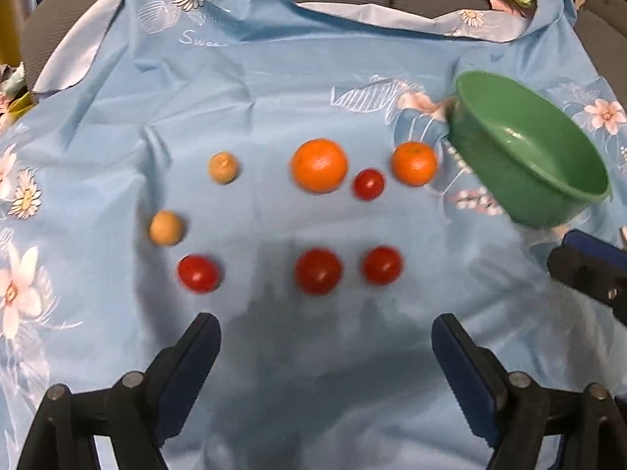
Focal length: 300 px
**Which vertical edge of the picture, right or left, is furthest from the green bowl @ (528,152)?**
Left.

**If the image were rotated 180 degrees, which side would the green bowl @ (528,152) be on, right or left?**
Left.

